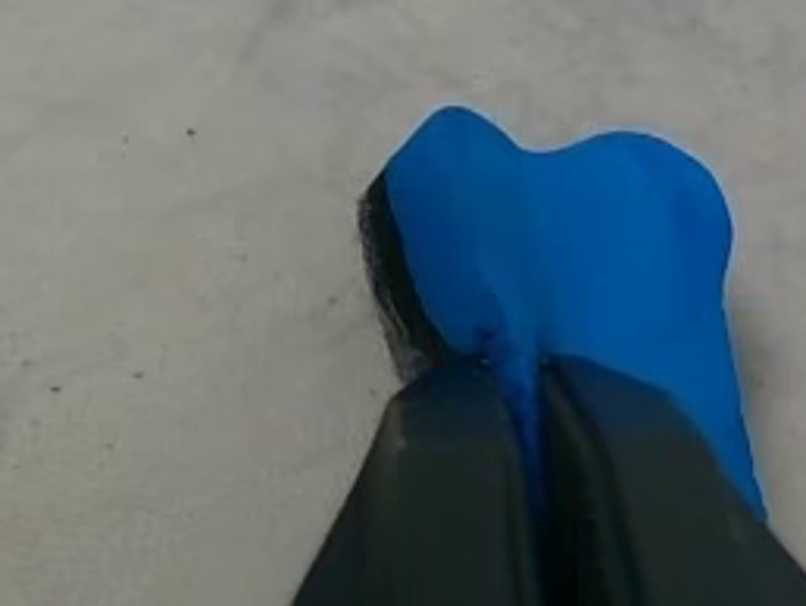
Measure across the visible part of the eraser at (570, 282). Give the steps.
True span: about 3.7 cm
Edges: (361, 216), (730, 333)
Span in pixels = sqrt((730 - 361)^2 + (333 - 216)^2) = 387 px
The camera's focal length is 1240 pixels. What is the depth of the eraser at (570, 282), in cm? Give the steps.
Distance = focal length * true span / span in pixels = 1240 * 3.7 / 387 = 11.9 cm
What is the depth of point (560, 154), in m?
0.121
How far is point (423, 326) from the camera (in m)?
0.108
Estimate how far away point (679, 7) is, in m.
0.166
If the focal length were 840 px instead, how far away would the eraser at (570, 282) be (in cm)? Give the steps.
Distance = focal length * true span / span in pixels = 840 * 3.7 / 387 = 8.0 cm
